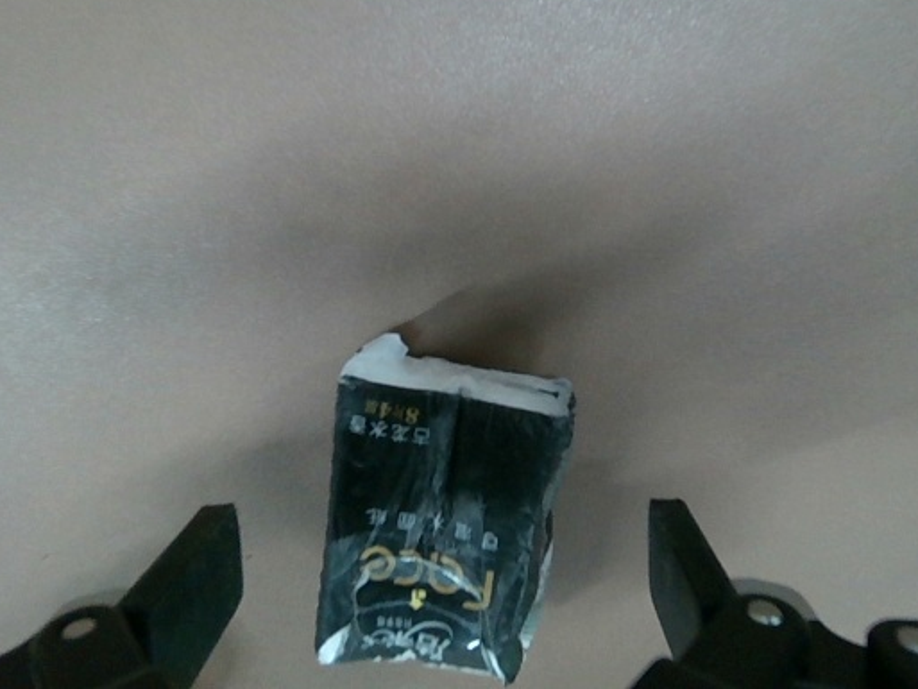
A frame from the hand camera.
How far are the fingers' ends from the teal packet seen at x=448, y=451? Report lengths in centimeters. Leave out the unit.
2.0
